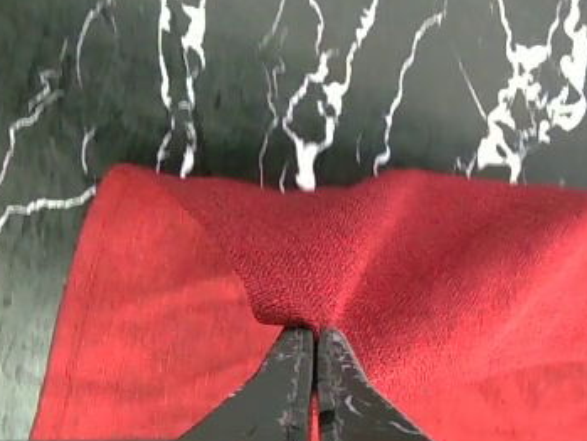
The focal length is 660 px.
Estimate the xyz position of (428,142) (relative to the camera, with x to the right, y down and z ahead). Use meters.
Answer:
(0.064, -0.037, 0.310)

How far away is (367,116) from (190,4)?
0.089 meters

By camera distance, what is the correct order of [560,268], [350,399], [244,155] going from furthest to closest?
[244,155] > [560,268] > [350,399]

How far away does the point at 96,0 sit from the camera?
25.7 centimetres

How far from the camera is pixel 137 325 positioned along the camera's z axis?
0.268 m

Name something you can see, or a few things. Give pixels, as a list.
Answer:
- cloth (545,286)

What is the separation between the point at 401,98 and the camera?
0.304 metres

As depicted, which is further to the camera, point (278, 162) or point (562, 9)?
point (562, 9)

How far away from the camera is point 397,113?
0.303m

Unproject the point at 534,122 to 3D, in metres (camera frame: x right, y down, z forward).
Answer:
(0.122, -0.050, 0.330)

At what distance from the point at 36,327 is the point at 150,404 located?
5.5 centimetres

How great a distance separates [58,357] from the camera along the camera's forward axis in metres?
0.260

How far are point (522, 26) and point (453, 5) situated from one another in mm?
41

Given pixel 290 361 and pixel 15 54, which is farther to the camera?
pixel 15 54

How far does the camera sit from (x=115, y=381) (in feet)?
0.875

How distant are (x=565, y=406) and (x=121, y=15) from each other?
28.2cm

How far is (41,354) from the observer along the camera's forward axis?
0.258 m

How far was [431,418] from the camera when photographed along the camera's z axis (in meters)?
0.303
